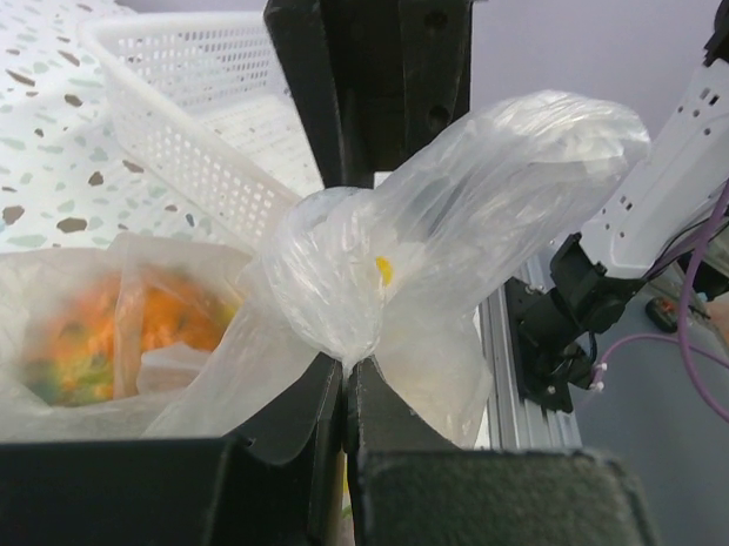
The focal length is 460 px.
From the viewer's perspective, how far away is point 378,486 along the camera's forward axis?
3.2 cm

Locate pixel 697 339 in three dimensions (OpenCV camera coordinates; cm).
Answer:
(62.5, 12.5, 83.6)

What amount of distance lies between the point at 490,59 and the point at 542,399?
47.2 centimetres

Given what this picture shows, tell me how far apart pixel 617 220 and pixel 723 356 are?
0.639m

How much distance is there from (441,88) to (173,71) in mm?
423

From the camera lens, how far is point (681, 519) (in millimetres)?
479

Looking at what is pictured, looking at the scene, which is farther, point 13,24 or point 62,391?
point 13,24

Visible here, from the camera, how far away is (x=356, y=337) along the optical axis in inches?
4.63

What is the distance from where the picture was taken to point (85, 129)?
17.37 inches

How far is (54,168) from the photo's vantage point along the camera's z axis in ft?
1.292

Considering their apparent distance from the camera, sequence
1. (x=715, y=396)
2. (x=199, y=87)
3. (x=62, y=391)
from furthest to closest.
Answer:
(x=715, y=396)
(x=199, y=87)
(x=62, y=391)

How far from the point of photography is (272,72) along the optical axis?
650 millimetres

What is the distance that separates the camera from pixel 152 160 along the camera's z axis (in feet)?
1.417

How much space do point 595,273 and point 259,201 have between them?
33.2 centimetres

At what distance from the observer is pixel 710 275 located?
123.6cm

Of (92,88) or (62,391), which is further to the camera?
(92,88)

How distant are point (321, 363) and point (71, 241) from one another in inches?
12.74

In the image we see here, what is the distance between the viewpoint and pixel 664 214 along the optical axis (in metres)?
0.398

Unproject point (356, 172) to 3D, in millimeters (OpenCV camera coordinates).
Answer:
(-3, -44, 202)

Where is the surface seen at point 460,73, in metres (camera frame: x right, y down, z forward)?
(0.034, -0.072, 0.163)

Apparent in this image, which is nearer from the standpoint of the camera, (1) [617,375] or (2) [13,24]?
(2) [13,24]

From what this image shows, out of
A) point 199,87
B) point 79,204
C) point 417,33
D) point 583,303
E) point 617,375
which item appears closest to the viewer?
point 417,33

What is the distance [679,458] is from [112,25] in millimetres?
764
